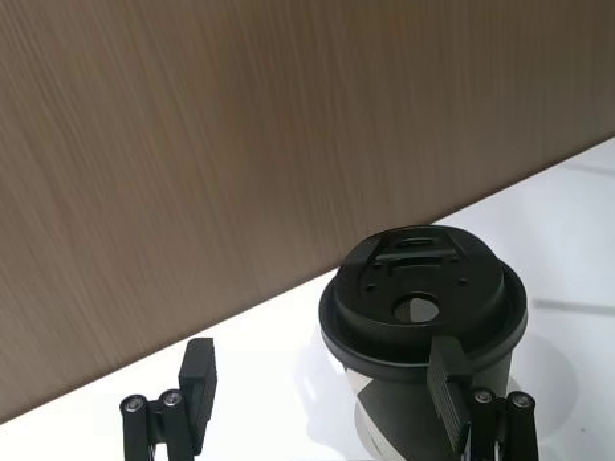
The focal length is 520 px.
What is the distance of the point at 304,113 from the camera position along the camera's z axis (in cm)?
38.1

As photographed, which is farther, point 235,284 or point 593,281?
point 235,284

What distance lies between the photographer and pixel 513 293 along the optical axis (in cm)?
21.3

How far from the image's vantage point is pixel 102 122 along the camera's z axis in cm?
32.1

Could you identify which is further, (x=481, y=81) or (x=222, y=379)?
(x=481, y=81)

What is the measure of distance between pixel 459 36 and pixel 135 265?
30.4 cm

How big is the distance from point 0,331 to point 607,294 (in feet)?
1.288

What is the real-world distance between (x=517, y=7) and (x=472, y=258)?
0.308 m

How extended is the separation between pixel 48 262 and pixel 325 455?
0.697 feet

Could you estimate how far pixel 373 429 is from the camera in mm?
283

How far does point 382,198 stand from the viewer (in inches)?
17.37

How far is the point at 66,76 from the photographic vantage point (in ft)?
0.996

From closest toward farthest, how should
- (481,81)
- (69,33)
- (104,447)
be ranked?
1. (69,33)
2. (104,447)
3. (481,81)

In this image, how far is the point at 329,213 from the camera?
1.385ft

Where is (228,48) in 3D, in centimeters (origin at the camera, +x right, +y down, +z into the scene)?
(-5.1, -11.7, 34.0)

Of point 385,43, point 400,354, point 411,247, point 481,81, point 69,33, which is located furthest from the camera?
point 481,81

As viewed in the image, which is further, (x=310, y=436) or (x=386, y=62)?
(x=386, y=62)

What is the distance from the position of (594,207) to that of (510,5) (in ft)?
0.586

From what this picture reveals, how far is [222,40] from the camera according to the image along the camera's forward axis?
1.103 ft

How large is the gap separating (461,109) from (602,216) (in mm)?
142

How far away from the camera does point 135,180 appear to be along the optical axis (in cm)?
34.3

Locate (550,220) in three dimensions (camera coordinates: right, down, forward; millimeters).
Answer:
(198, -8, 424)

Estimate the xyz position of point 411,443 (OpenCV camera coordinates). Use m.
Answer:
(0.048, 0.097, 0.235)
